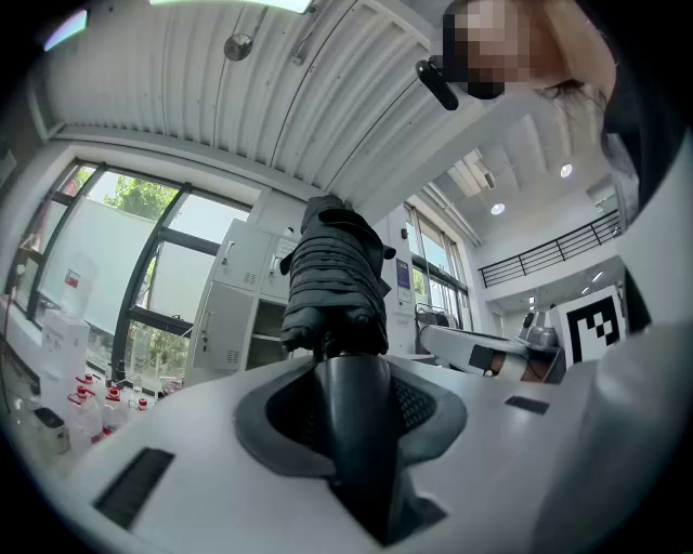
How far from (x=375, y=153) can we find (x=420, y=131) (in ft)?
1.61

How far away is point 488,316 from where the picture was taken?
14.693 feet

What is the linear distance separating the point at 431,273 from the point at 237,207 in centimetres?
378.8

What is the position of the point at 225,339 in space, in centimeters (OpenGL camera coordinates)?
(-61.0, -31.6, -68.6)

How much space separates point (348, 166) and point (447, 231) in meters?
4.50

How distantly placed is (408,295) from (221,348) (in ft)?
7.45

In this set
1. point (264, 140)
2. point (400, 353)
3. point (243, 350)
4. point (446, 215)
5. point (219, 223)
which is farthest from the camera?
point (446, 215)

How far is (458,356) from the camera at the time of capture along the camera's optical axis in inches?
4.95

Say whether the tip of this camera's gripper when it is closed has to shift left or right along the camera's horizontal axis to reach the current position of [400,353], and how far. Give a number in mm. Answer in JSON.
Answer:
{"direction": "right", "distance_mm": 665}

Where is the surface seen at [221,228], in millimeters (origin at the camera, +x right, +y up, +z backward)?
(-1365, 523, -1490)

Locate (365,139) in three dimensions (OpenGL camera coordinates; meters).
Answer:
(0.179, 1.331, -1.298)

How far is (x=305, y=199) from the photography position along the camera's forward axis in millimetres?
1776

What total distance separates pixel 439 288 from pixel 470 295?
76.14 inches

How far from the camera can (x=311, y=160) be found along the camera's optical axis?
152.9cm

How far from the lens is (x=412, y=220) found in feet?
12.45

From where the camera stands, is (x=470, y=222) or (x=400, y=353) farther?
(x=470, y=222)

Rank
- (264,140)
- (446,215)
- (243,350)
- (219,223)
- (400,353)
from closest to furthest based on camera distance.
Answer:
1. (243,350)
2. (264,140)
3. (219,223)
4. (400,353)
5. (446,215)

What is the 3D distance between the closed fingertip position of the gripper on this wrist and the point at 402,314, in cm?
219.9

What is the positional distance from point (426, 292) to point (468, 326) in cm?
237.8

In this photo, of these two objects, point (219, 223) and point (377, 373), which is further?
point (219, 223)

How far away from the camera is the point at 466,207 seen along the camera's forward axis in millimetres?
4204

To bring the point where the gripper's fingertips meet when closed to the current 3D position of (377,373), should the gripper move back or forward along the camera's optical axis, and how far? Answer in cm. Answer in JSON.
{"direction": "back", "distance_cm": 2.8}

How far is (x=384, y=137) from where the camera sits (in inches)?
49.76

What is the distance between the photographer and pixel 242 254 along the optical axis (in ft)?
2.97

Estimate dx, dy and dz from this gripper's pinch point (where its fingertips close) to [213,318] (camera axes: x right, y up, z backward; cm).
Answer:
(-65.0, -15.0, -54.1)

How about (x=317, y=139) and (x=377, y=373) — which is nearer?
(x=377, y=373)

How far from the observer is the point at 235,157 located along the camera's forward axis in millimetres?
1348
